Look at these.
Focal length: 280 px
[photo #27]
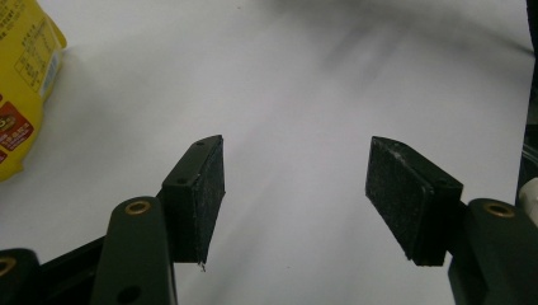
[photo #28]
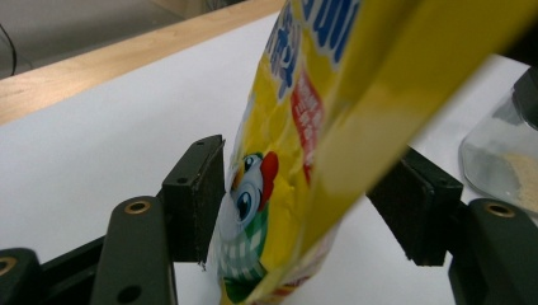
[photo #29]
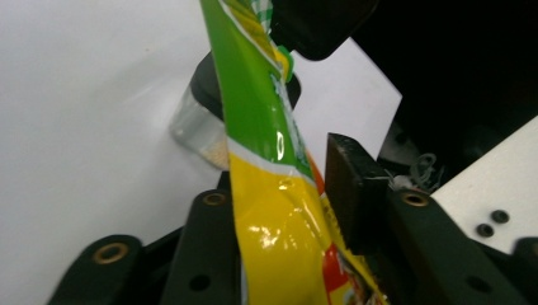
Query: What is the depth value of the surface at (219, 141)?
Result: 0.234 m.
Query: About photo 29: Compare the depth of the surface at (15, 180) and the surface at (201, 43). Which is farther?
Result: The surface at (201, 43).
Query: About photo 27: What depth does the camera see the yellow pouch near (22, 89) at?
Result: 0.139 m.
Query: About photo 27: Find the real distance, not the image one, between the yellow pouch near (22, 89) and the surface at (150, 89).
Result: 0.069 m.
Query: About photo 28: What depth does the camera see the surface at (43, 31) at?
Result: 0.687 m.
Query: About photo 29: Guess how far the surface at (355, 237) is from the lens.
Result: 0.078 m.
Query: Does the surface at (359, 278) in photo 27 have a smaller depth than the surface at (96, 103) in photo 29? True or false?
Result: True.
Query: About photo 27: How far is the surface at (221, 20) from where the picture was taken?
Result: 0.237 m.
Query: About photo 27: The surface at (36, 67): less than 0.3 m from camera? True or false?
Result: True.
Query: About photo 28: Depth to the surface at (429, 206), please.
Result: 0.072 m.
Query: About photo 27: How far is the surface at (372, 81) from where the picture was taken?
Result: 0.242 m.
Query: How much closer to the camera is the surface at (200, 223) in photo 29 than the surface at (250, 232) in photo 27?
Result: 0.096 m.
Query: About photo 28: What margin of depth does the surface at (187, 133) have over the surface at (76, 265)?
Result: 0.154 m.
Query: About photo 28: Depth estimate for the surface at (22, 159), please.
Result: 0.178 m.
